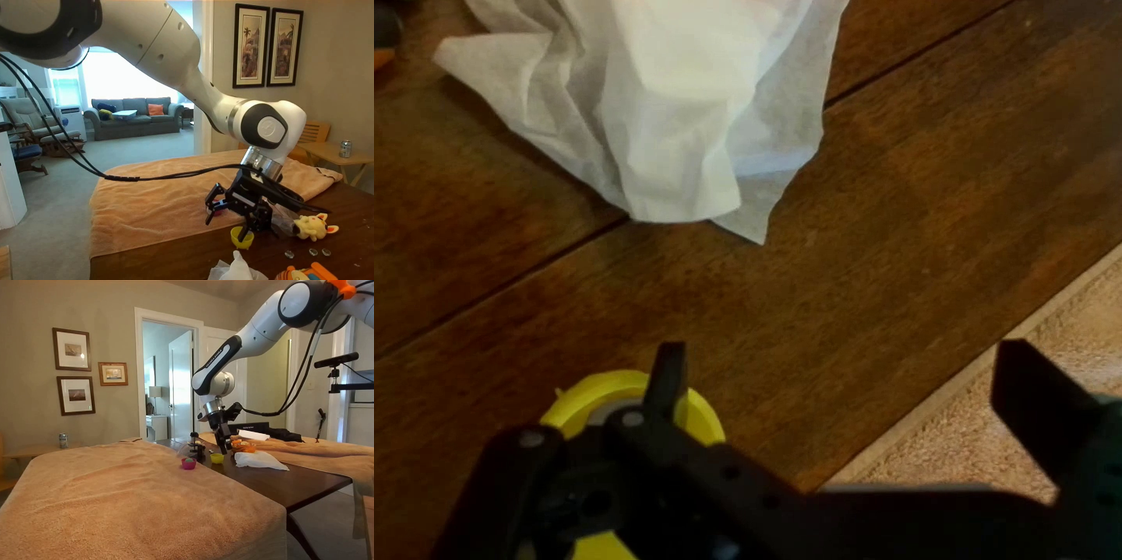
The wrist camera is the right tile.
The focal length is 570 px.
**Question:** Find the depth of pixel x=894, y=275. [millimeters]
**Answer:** 248 mm.

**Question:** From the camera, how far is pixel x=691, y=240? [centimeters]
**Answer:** 20.2 cm.

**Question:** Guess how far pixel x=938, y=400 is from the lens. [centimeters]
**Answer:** 26.6 cm.

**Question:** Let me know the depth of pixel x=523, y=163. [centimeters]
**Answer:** 17.4 cm.

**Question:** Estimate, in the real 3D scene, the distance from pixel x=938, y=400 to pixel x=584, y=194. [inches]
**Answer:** 7.2 in.

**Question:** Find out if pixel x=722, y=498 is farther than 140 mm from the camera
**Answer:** No.

